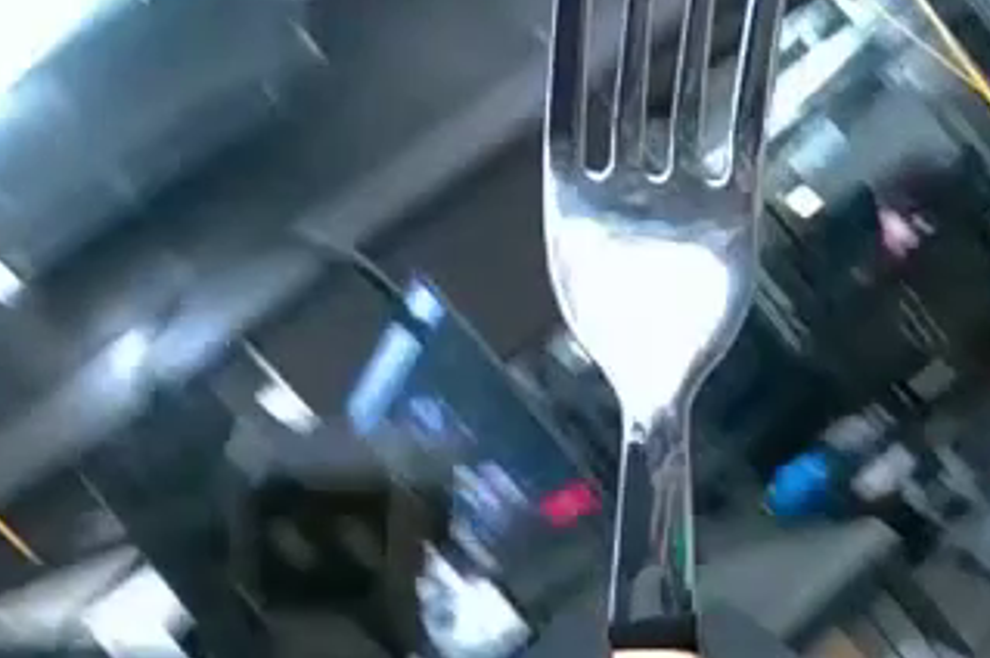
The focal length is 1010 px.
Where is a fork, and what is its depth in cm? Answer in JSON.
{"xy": [647, 212], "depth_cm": 12.0}
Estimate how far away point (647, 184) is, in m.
0.121
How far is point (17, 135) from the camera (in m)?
2.915
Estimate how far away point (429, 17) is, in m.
3.589
